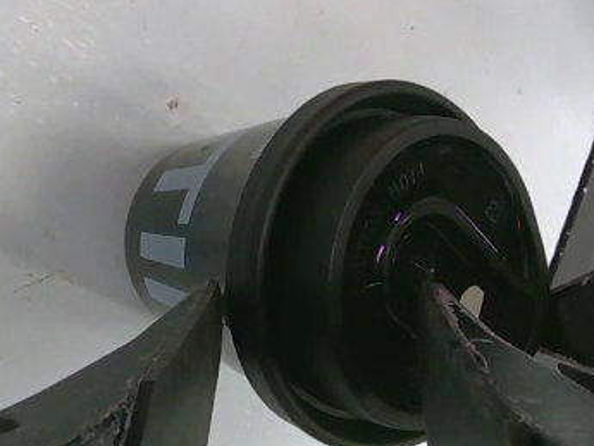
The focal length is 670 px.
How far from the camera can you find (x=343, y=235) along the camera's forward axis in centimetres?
12.9

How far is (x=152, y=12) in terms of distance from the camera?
0.712 feet

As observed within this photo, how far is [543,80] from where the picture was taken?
0.37 meters

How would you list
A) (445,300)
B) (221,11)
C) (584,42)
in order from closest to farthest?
(445,300)
(221,11)
(584,42)

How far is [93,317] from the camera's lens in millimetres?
211

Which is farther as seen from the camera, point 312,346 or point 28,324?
point 28,324

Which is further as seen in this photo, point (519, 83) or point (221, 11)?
point (519, 83)

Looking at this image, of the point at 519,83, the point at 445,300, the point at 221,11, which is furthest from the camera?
the point at 519,83

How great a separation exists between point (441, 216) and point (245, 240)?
0.04 m

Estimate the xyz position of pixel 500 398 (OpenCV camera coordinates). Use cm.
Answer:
(2.6, 2.2, 8.4)

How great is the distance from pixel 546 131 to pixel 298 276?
287mm

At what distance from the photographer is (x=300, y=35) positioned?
0.26m

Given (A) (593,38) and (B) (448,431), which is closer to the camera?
(B) (448,431)

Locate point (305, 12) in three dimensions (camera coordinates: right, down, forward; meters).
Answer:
(0.003, -0.081, 0.258)

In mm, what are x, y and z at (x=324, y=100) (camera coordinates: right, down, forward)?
(6, -26, 141)

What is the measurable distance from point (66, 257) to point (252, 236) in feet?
0.31

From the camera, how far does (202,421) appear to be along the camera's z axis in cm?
12.8

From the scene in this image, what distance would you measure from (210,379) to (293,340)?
0.02 metres

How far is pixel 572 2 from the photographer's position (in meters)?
0.39

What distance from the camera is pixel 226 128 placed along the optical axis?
238 mm

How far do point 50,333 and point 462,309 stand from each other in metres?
0.13

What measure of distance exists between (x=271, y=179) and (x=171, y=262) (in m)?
0.05

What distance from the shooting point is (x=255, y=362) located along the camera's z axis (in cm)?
13.7
